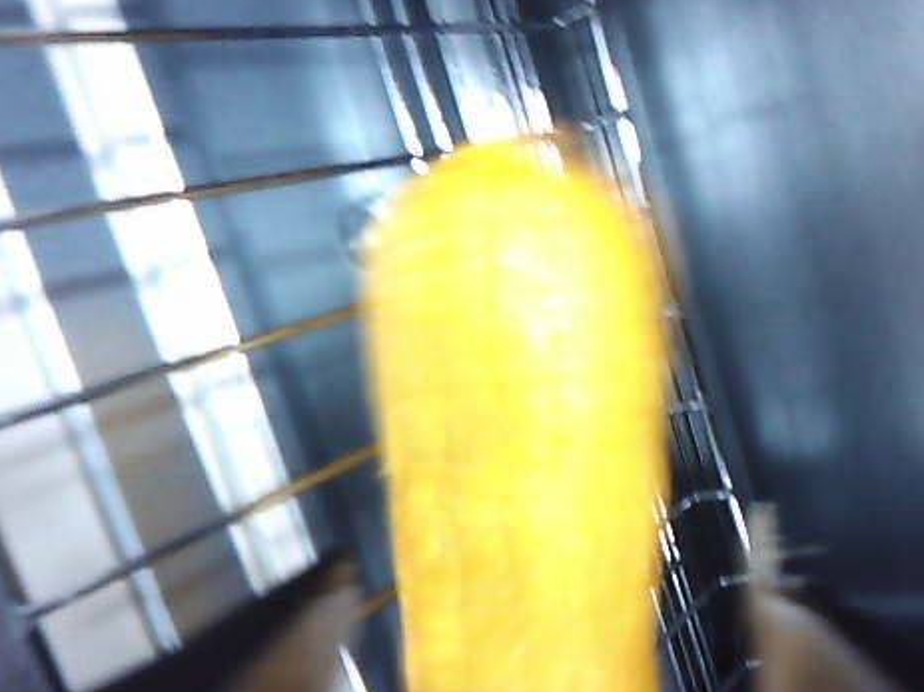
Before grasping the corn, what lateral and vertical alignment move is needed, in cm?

left 0.5 cm and up 0.9 cm

